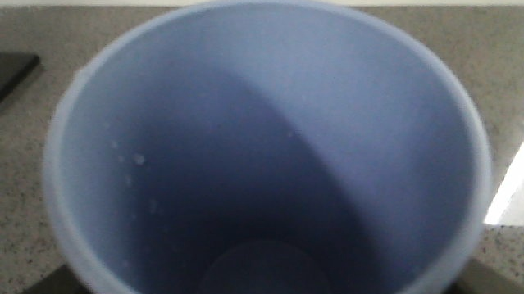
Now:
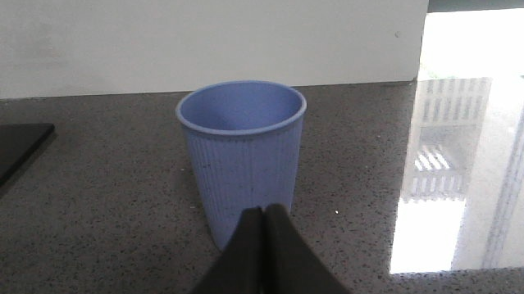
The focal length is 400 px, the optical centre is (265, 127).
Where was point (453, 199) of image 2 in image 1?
out of view
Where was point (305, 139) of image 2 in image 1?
hidden
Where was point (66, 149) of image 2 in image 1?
[46, 97]
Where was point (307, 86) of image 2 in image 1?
[402, 6]
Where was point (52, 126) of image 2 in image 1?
[36, 58]
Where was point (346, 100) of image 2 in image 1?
[468, 38]
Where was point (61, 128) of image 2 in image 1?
[51, 60]
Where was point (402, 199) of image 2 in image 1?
out of view
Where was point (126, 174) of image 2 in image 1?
hidden
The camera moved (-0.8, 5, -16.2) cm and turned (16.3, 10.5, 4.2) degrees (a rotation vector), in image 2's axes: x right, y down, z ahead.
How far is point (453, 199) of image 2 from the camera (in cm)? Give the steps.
In image 1: out of view, so can't triangulate
Depth by eye ≈ 32.9 cm
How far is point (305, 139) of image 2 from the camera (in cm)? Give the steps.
In image 1: hidden, so can't triangulate
Depth by eye ≈ 42.7 cm
